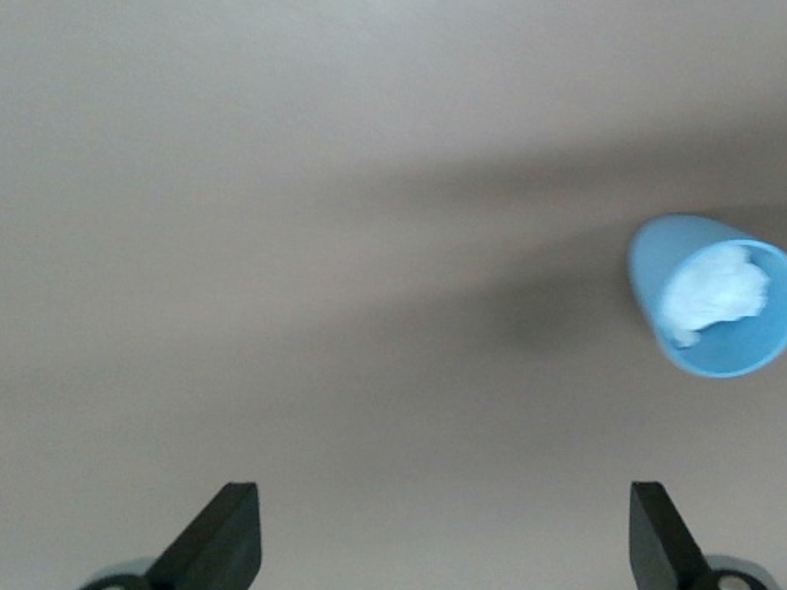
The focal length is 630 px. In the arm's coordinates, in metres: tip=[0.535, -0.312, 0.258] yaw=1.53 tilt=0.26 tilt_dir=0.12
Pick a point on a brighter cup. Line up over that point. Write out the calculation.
Brighter cup: at (731, 349)
Spot straight below the gripper: (451, 217)
Gap right in the image ≈ 0.158 m
Gap up in the image ≈ -0.059 m
Image right, in the arm's axes = (cos(yaw), sin(yaw)) = (cos(1.53), sin(1.53)) = (0.041, 0.999)
Image up, in the arm's axes = (-sin(yaw), cos(yaw)) = (-0.999, 0.041)
Move = gap right × image right + gap up × image up = 0.158 × (0.041, 0.999) + (-0.059) × (-0.999, 0.041) = (0.065, 0.155) m
New position = tip + move = (0.535, -0.312) + (0.065, 0.155) = (0.600, -0.157) m
Length of the move = √(0.065² + 0.155²) = 0.168 m
Lined up to begin with (within 0.02 m)? 0.168 ≥ 0.02, so no
